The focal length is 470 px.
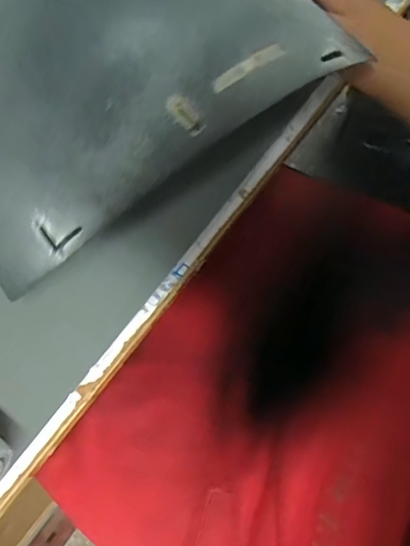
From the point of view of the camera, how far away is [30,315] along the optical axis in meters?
0.451

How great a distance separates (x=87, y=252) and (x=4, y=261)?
0.121 meters

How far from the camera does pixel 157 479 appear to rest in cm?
40.6

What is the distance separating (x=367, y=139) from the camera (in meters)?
0.835

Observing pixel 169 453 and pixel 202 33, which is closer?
pixel 202 33

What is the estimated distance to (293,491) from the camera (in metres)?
0.322

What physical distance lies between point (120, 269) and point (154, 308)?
2.54 inches

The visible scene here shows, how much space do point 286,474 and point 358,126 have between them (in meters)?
0.659

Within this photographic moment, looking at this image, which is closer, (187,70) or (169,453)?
(187,70)

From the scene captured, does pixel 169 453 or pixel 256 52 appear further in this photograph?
pixel 169 453

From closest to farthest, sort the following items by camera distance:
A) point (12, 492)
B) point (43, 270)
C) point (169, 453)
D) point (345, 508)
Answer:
1. point (345, 508)
2. point (43, 270)
3. point (12, 492)
4. point (169, 453)

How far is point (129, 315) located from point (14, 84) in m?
0.226

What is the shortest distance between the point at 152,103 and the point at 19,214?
0.123 m

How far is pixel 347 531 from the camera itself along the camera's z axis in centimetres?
28.1

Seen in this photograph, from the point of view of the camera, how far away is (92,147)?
1.061 feet

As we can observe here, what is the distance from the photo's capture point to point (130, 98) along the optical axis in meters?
0.321

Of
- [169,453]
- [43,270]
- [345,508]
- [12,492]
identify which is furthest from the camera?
[169,453]

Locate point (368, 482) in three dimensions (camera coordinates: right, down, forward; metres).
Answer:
(0.097, 0.126, 0.282)

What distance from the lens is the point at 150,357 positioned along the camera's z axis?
1.667 feet

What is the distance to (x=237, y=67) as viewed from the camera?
0.324 metres

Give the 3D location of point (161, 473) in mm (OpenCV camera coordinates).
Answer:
(-39, 179, 407)

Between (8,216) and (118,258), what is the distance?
12.7 centimetres

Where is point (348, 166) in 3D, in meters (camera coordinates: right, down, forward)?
(0.263, -0.196, 0.887)
